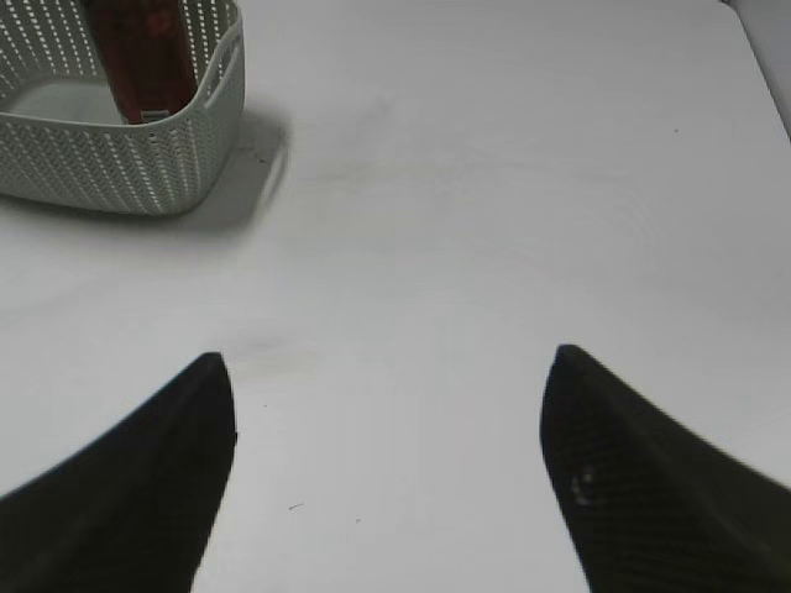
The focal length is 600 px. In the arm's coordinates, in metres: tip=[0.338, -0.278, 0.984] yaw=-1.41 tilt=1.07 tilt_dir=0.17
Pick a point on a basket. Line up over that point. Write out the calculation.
Basket: at (137, 159)
Spot straight below the gripper: (390, 589)
Error right in the picture: about -0.142 m
Error up in the picture: about 0.210 m
Picture right, in the arm's axes = (cos(yaw), sin(yaw)) = (cos(-1.41), sin(-1.41)) = (0.160, -0.987)
Picture up, in the arm's axes = (-sin(yaw), cos(yaw)) = (0.987, 0.160)
Move = error right * picture right + error up * picture up = -0.142 * (0.160, -0.987) + 0.210 * (0.987, 0.160) = (0.185, 0.174) m
Goal = tip + move = (0.338, -0.278) + (0.185, 0.174) = (0.523, -0.104) m
Length of the move = sqrt(0.185^2 + 0.174^2) = 0.254 m
Already lined up (within 0.02 m)? 0.254 >= 0.02, so no
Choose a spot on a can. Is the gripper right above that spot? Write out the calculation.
Can: at (145, 56)
Spot straight below the gripper: (390, 589)
Error right in the picture: about -0.140 m
Error up in the picture: about 0.266 m
Picture right, in the arm's axes = (cos(yaw), sin(yaw)) = (cos(-1.41), sin(-1.41)) = (0.160, -0.987)
Picture up, in the arm's axes = (-sin(yaw), cos(yaw)) = (0.987, 0.160)
Move = error right * picture right + error up * picture up = -0.140 * (0.160, -0.987) + 0.266 * (0.987, 0.160) = (0.240, 0.181) m
Goal = tip + move = (0.338, -0.278) + (0.240, 0.181) = (0.578, -0.097) m
Length of the move = sqrt(0.240^2 + 0.181^2) = 0.301 m
Lined up (within 0.02 m)? 0.301 >= 0.02, so no
